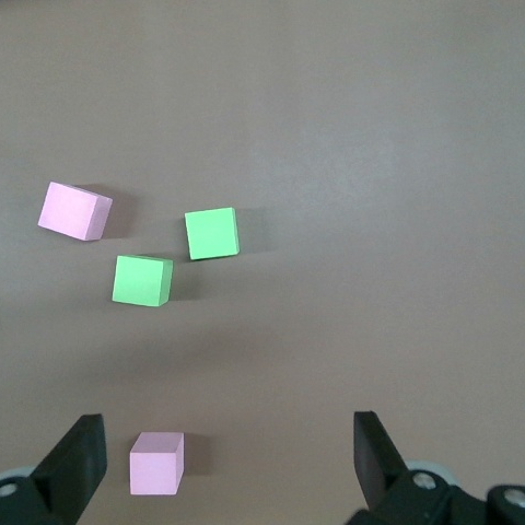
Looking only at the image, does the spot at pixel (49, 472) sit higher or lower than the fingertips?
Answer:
lower
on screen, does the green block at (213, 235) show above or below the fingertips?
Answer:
above
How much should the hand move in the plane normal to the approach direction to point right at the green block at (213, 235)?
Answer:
4.2 cm to the left / 5.2 cm up
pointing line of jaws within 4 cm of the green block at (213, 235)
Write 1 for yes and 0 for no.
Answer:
0
